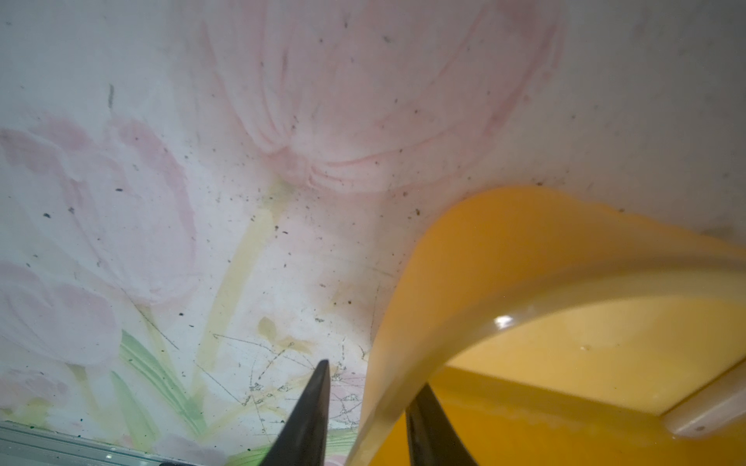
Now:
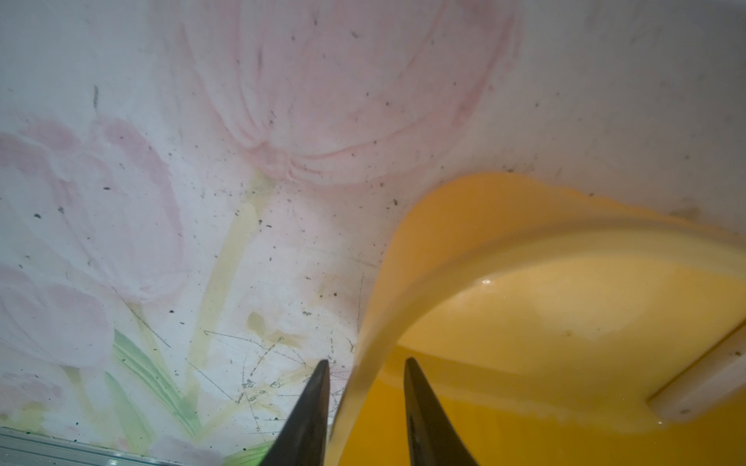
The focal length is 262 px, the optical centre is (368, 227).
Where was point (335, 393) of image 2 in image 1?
[343, 398]
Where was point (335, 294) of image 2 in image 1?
[349, 302]
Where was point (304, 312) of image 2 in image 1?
[317, 319]
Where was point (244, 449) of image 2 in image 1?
[248, 449]
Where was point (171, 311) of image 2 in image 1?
[181, 314]
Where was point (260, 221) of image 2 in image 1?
[276, 228]
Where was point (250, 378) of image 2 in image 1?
[257, 381]
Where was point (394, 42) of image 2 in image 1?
[428, 48]
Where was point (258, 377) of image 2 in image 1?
[266, 381]
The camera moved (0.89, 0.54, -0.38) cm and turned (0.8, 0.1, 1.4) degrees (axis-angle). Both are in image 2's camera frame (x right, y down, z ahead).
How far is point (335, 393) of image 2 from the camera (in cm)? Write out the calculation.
Same point in image 1: (343, 398)
Lens distortion: small, but non-square pixels can throw off triangulation
Depth by eye: about 19.1 cm
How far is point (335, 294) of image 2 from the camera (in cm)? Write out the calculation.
Same point in image 1: (349, 302)
Lens distortion: small
With the camera's turn undone = (349, 302) rotated by (-0.8, -0.1, -1.4) degrees = (350, 306)
Parallax in x = 350 - 335 = 15 px
Pixels from centre = 350 - 368 = -18 px
Depth = (focal length * move right - pixels from centre * move ahead) / parallax = (262 * 0.89 - (-18) * (-0.38)) / 15 = (233.18 - 6.84) / 15 = 226.34 / 15 = 15.1 cm
